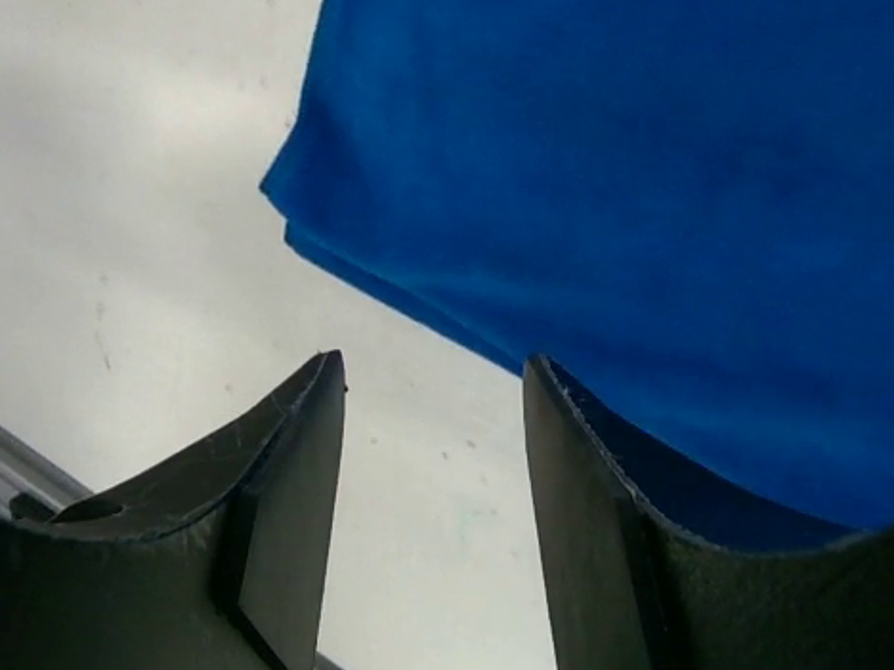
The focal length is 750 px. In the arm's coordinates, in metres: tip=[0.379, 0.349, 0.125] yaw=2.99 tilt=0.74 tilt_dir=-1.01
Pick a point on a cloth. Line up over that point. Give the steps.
Cloth: at (681, 134)
Going straight down, the gripper lands at: (607, 241)
Offset right in the image ≈ 0.018 m
Offset up in the image ≈ 0.034 m
Image right, in the arm's axes = (cos(yaw), sin(yaw)) = (cos(2.99), sin(2.99)) = (-0.989, 0.151)
Image up, in the arm's axes = (-sin(yaw), cos(yaw)) = (-0.151, -0.989)
Move = offset right × image right + offset up × image up = 0.018 × (-0.989, 0.151) + 0.034 × (-0.151, -0.989) = (-0.023, -0.031) m
New position = tip + move = (0.379, 0.349) + (-0.023, -0.031) = (0.356, 0.318) m
Distance to move = √((-0.023)² + (-0.031)²) = 0.039 m
Lined up already (within 0.02 m)? 0.039 ≥ 0.02, so no
